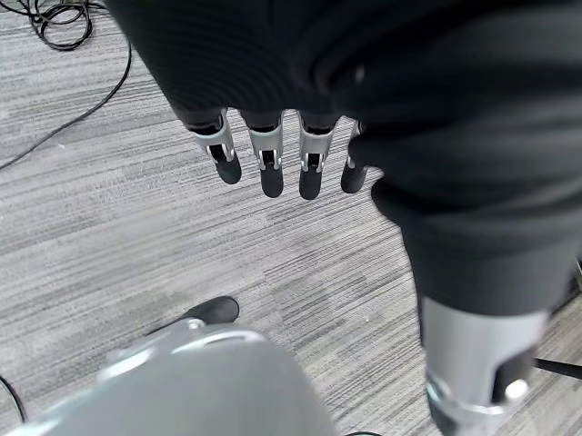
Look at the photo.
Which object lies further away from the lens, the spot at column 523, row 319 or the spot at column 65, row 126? I'd go with the spot at column 65, row 126.
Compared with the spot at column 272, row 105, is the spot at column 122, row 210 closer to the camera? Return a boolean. false
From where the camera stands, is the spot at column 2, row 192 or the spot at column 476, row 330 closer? Going with the spot at column 476, row 330.
